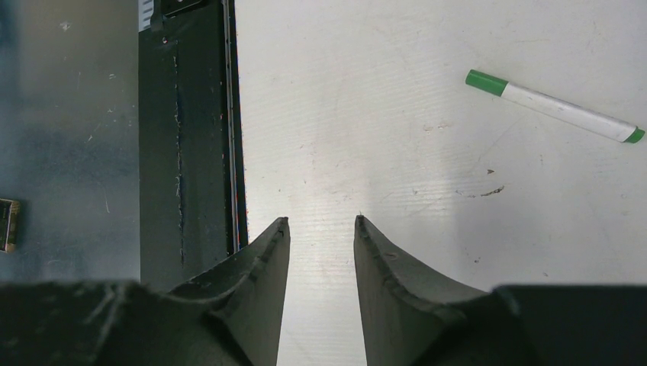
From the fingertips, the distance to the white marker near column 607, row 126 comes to 0.227m.
